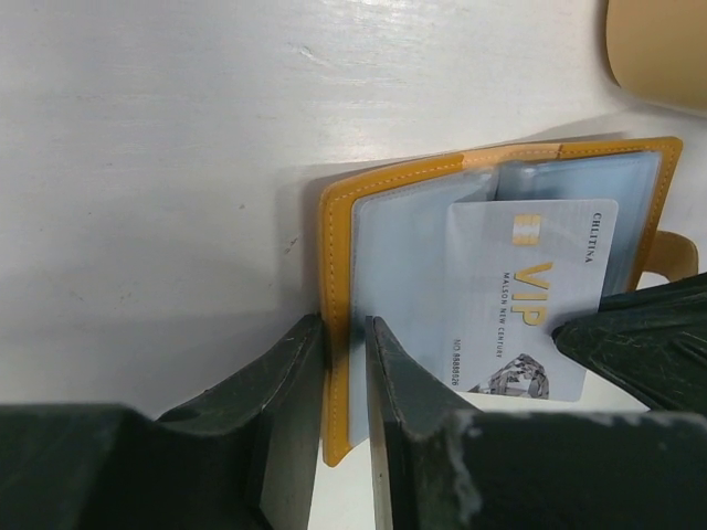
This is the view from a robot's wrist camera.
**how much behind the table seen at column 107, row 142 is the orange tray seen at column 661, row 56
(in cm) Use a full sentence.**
The distance from the camera to the orange tray seen at column 661, row 56 exceeds that to the table seen at column 107, row 142 by 5.1 cm.

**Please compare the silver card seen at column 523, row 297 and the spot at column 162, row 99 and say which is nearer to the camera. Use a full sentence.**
Of the silver card seen at column 523, row 297 and the spot at column 162, row 99, the shallower in depth is the spot at column 162, row 99.

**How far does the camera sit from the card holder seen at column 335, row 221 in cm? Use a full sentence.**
Along the camera's viewing axis, the card holder seen at column 335, row 221 is 13.3 cm out.

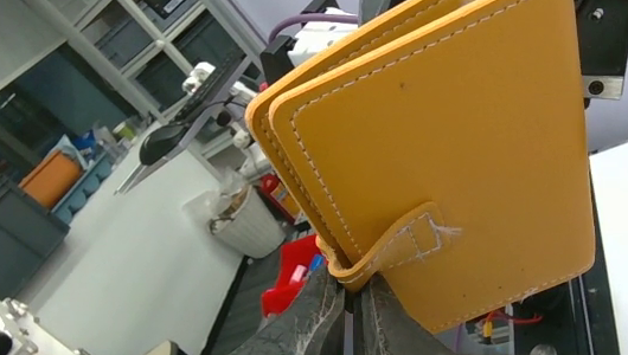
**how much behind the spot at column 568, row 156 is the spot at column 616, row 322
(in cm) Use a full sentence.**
The distance from the camera to the spot at column 616, row 322 exceeds that to the spot at column 568, row 156 by 38.8 cm.

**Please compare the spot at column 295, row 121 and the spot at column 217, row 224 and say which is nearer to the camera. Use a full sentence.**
Of the spot at column 295, row 121 and the spot at column 217, row 224, the shallower in depth is the spot at column 295, row 121.

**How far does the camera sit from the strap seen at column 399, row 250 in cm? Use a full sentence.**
Along the camera's viewing axis, the strap seen at column 399, row 250 is 13.0 cm out.

